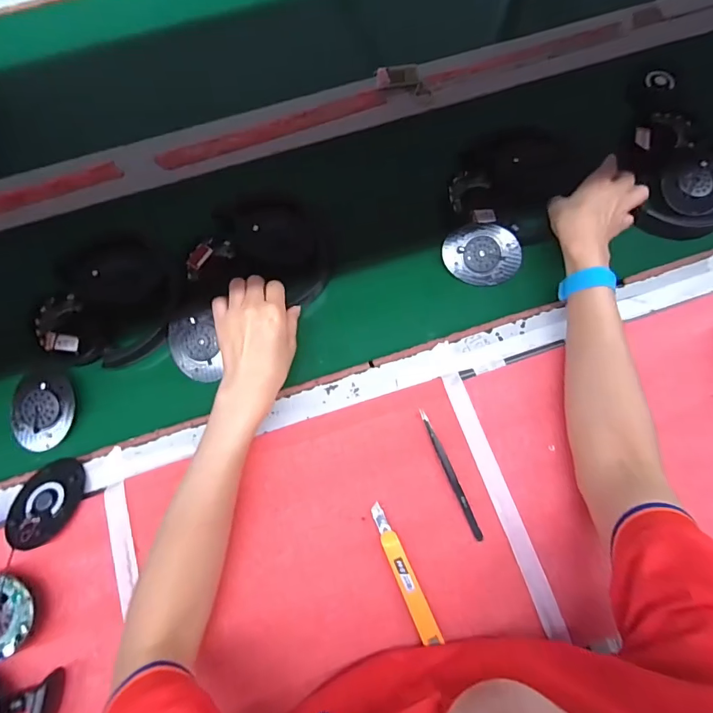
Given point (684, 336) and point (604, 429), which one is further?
point (684, 336)

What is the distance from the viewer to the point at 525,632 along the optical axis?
14.79 inches

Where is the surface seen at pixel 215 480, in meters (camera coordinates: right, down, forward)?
(-0.120, 0.105, 0.359)

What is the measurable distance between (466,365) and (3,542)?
48.6 centimetres

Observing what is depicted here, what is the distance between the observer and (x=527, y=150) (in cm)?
50.4

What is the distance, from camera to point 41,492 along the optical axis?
0.422 metres

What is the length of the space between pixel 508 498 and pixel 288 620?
0.237 metres

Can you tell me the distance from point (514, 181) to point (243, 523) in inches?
19.30

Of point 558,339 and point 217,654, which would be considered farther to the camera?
point 558,339

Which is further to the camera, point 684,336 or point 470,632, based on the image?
point 684,336

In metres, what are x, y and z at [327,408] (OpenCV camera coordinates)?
(-0.031, 0.056, 0.453)

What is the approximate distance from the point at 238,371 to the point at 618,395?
0.350m

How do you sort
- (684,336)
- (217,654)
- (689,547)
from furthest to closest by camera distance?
(684,336), (217,654), (689,547)

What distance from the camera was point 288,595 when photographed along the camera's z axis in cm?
39.5

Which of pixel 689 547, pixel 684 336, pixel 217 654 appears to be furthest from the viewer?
pixel 684 336

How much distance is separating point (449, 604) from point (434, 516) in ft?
0.252

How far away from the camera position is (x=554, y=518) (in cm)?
40.2

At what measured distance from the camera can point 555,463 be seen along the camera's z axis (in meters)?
0.417

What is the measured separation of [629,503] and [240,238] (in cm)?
46.7

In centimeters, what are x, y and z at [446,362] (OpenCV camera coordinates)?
(9.8, 0.7, 46.2)

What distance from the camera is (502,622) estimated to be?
0.383 meters

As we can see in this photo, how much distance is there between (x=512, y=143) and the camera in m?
0.504

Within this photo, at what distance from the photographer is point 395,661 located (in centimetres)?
36.9
